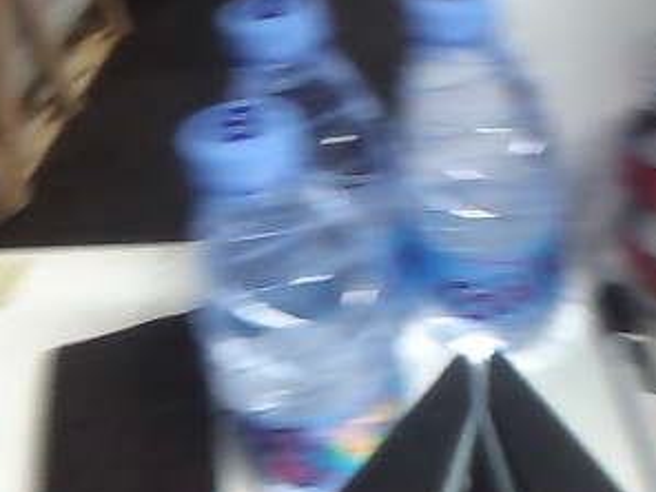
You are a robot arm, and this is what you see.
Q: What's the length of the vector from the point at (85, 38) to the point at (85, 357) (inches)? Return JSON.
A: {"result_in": 77.8}
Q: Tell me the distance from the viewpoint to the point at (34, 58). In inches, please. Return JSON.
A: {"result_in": 83.9}
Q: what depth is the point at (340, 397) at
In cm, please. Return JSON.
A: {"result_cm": 37.4}
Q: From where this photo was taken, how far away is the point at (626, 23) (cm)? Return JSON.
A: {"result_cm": 42.4}
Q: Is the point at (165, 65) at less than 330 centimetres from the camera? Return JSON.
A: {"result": true}
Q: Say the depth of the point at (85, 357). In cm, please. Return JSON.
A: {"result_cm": 48.8}
